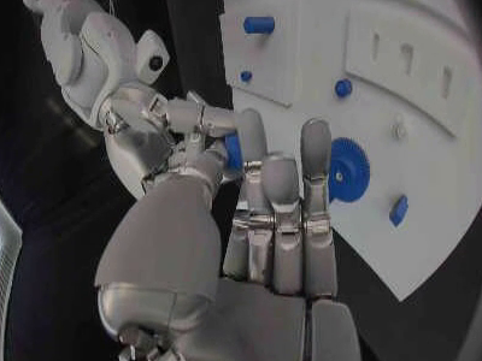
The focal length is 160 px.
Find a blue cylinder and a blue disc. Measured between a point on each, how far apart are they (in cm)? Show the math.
Blue cylinder: pixel (252, 25), depth: about 13.7 cm
Blue disc: pixel (348, 178), depth: about 13.4 cm
Difference across the image: about 16.0 cm
Depth difference = 13.7 - 13.4 = 0.3 cm
Total distance = sqrt(difference across the image^2 + depth difference^2) = sqrt(16.0^2 + 0.3^2) = 16.0 cm
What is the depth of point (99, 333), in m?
0.443
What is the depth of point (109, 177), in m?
1.180
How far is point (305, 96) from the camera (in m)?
0.166
